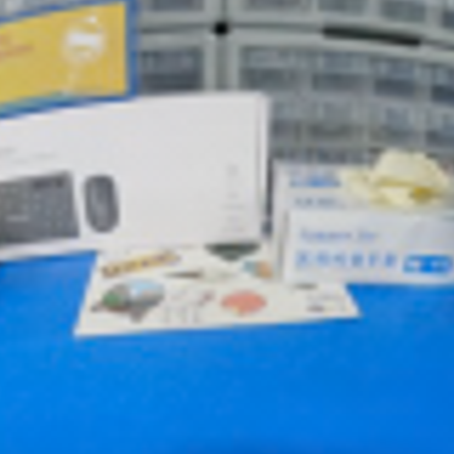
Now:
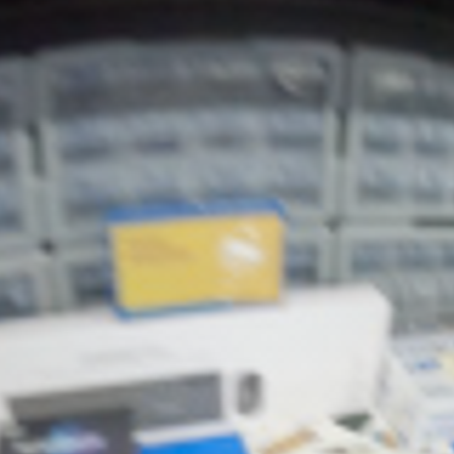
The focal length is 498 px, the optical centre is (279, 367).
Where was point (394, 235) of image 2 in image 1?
[298, 43]
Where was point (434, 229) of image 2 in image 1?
[353, 41]
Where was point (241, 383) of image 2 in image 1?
[89, 188]
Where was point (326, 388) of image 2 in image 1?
[195, 205]
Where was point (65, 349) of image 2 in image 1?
out of view
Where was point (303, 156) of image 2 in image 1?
out of view
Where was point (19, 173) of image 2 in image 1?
out of view
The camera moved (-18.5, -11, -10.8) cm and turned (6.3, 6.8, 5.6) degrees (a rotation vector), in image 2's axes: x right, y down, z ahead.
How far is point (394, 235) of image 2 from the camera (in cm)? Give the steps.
In image 1: (298, 43)
Lens distortion: too large to triangulate
Depth ~ 53.4 cm
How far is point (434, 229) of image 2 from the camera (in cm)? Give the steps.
In image 1: (353, 41)
Lens distortion: too large to triangulate
Depth ~ 54.3 cm
